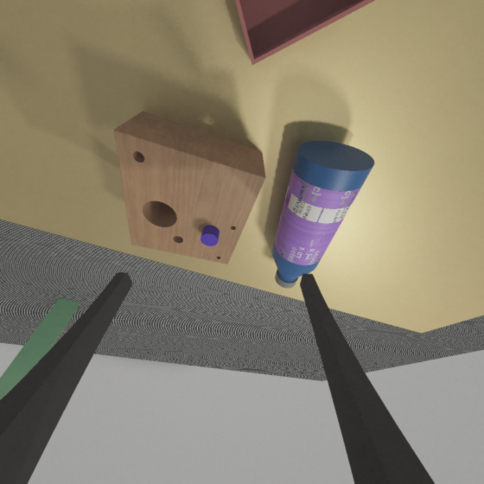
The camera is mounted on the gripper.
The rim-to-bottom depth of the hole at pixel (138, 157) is 8 millimetres.
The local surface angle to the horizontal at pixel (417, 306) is 0 deg.
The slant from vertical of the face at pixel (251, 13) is 90 deg.
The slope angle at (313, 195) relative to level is 32 deg.
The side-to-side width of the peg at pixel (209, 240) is 16 millimetres.
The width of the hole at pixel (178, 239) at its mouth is 10 millimetres.
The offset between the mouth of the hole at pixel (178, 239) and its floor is 7 millimetres.
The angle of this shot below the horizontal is 44 deg.
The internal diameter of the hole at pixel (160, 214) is 29 millimetres.
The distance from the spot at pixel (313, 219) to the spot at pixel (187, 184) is 103 millimetres.
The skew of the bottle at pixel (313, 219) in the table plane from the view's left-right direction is 87 deg.
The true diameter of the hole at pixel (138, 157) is 8 millimetres.
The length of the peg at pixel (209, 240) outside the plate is 11 millimetres.
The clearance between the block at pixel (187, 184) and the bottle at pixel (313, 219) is 24 millimetres.
